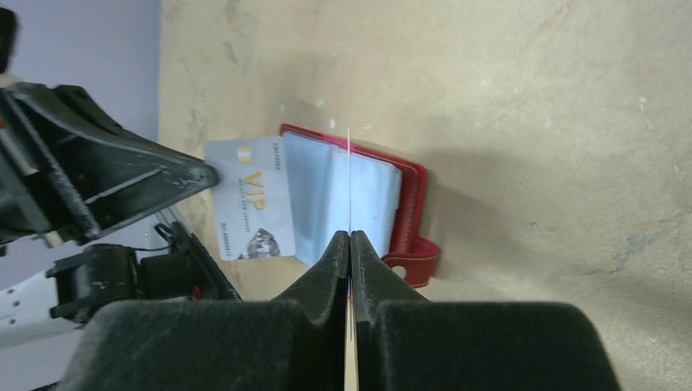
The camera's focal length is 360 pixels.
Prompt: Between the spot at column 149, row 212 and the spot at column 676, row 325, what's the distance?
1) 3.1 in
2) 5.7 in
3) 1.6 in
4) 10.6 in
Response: 4

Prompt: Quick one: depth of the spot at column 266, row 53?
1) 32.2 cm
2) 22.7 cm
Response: 1

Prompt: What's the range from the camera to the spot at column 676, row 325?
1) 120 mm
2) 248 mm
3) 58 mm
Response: 1

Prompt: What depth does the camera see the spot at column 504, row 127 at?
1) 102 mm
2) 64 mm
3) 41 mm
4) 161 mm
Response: 4

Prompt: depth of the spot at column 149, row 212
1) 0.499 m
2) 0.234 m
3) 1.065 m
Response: 2

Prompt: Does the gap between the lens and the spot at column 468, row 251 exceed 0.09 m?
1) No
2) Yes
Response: 2

